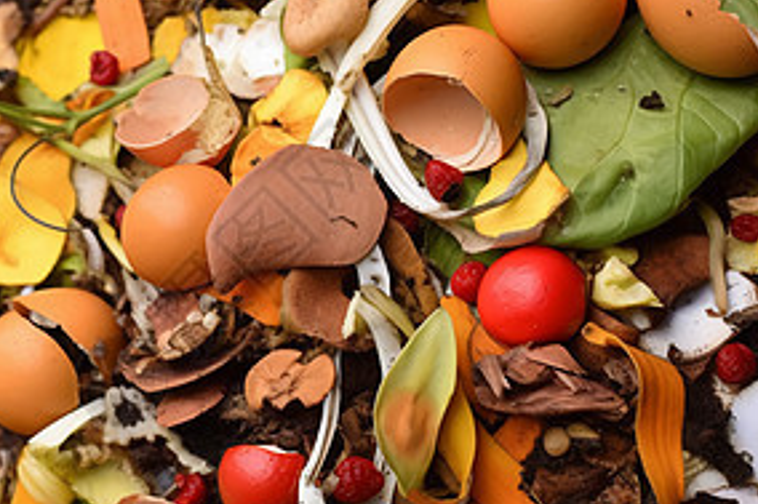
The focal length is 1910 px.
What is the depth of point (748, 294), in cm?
61.8
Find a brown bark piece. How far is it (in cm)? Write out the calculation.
Pixel: (289, 380)
Edges: (246, 385), (334, 374)
Apparent size = √((334 - 246)² + (385 - 374)²) = 89 px
Physical size ≈ 3.0 cm
Depth = focal length × physical size / apparent size = 1910 × 3.0 / 89 = 64.4 cm
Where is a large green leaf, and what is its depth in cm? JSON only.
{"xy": [649, 126], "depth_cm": 62.5}
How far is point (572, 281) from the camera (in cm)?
62.0
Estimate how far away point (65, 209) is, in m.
0.71
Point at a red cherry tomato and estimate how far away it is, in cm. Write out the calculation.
Pixel: (532, 297)
Edges: (476, 305), (585, 286)
Apparent size = √((585 - 476)² + (305 - 286)²) = 111 px
Physical size ≈ 3.6 cm
Depth = focal length × physical size / apparent size = 1910 × 3.6 / 111 = 61.9 cm
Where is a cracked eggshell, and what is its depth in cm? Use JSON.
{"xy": [692, 12], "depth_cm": 60.2}
